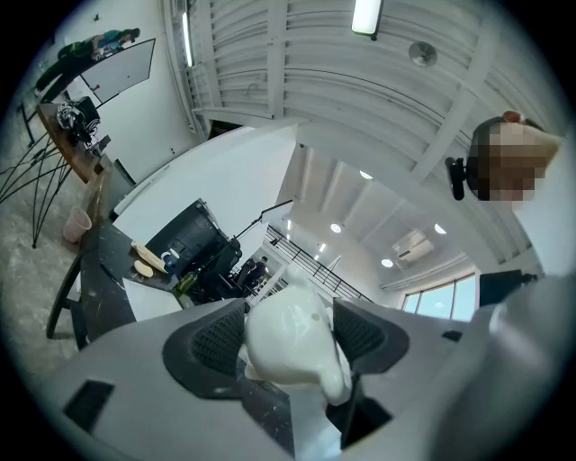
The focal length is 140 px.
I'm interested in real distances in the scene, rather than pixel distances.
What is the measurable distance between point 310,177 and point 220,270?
20.649ft

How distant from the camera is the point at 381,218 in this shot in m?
5.39

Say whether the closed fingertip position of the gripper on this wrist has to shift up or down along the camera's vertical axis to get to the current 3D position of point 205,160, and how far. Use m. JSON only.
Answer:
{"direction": "up", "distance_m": 0.638}

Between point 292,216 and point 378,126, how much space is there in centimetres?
709.4

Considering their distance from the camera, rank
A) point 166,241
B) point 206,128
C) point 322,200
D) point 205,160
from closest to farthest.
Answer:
point 205,160 < point 166,241 < point 206,128 < point 322,200

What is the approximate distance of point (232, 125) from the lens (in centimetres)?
235.0

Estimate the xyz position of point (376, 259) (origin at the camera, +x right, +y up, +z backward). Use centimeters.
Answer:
(473.9, -154.3, -661.6)

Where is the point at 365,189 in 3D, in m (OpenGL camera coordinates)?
(3.127, 1.742, -5.043)

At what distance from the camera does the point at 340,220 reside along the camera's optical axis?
7.23 meters

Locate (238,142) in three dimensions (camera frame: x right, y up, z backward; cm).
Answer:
(-47.4, 82.7, -108.3)

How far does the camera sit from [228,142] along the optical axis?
3.561ft

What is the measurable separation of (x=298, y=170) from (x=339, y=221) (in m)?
3.59

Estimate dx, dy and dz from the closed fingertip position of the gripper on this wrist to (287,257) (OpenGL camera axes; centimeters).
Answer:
(-13.1, -122.1, -658.1)

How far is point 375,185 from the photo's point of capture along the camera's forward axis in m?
4.69

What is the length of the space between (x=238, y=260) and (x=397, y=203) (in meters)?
5.89

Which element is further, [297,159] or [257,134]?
[297,159]

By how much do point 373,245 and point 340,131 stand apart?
675.0cm

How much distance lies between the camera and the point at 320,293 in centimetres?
589.2

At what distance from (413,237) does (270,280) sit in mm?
6326

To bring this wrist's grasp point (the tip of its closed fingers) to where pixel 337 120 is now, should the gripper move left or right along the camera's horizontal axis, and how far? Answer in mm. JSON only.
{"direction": "right", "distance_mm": 564}

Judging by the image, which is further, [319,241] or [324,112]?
[319,241]

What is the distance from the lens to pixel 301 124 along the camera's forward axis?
1473mm

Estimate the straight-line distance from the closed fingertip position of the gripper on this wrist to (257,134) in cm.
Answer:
152.5

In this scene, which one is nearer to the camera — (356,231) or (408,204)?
(408,204)

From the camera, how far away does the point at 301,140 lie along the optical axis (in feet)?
5.17

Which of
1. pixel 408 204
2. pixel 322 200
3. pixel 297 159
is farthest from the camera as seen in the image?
pixel 322 200

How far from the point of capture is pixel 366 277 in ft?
20.82
